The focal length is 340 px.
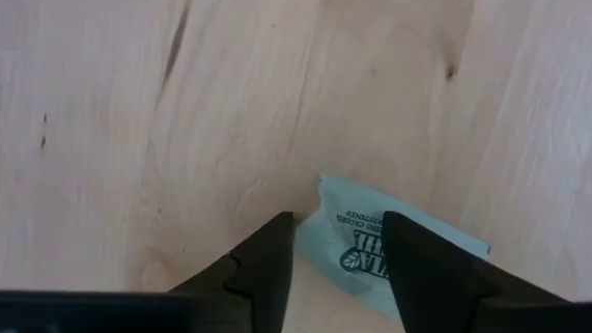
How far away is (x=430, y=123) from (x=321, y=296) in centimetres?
6.5

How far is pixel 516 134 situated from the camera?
106 millimetres

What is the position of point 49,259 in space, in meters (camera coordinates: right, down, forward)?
(-0.079, 0.030, 0.107)

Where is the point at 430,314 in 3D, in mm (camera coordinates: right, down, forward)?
(29, 32, 71)

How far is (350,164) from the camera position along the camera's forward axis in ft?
0.349

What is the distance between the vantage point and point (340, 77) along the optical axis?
10.5 cm

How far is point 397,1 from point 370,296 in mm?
94

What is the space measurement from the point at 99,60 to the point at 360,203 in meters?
0.093

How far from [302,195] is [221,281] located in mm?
49

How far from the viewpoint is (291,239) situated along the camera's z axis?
0.308 ft

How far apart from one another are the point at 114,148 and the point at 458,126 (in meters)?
0.109

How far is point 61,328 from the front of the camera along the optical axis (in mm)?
37

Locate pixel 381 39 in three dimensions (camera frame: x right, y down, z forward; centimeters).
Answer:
(2.7, -3.9, 10.5)

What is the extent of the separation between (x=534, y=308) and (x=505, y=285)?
1.8cm

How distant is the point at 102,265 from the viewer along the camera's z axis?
10.7cm

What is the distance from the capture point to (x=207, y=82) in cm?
10.5

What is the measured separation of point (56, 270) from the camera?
10.7cm

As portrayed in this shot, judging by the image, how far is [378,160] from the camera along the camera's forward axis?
0.349ft
